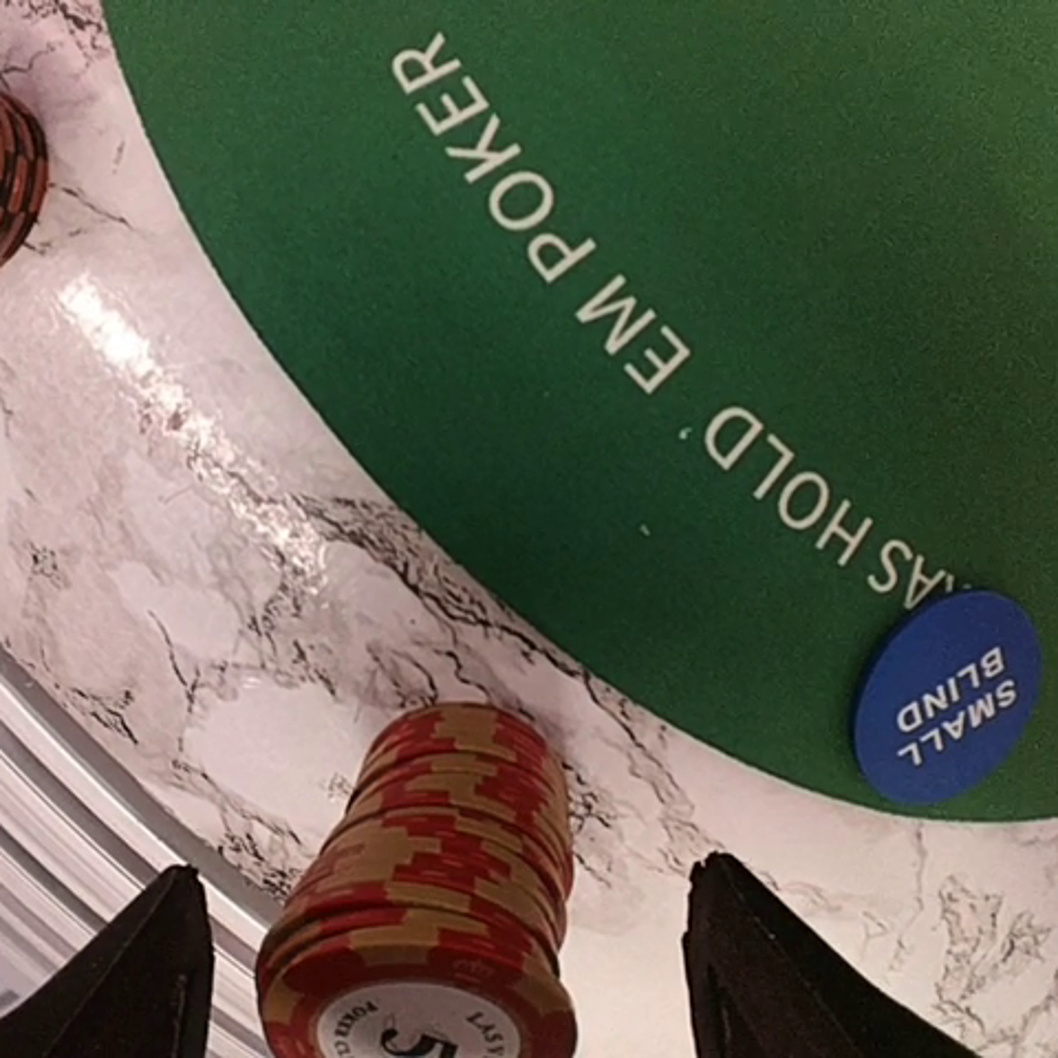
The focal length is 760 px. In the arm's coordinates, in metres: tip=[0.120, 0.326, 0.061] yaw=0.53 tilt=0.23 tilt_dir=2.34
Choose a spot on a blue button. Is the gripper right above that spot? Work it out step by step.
Blue button: at (948, 699)
Where the gripper would land: (451, 908)
Error right in the picture ≈ 0.099 m
Error up in the picture ≈ 0.005 m
Picture right, in the arm's axes = (cos(yaw), sin(yaw)) = (cos(0.53), sin(0.53)) = (0.863, 0.506)
Picture up, in the arm's axes = (-sin(yaw), cos(yaw)) = (-0.506, 0.863)
Move = error right * picture right + error up * picture up = 0.099 * (0.863, 0.506) + 0.005 * (-0.506, 0.863) = (0.083, 0.054) m
Target = tip + move = (0.120, 0.326) + (0.083, 0.054) = (0.203, 0.380) m
Length of the move = sqrt(0.083^2 + 0.054^2) = 0.099 m
Lined up (within 0.02 m)? 0.099 >= 0.02, so no
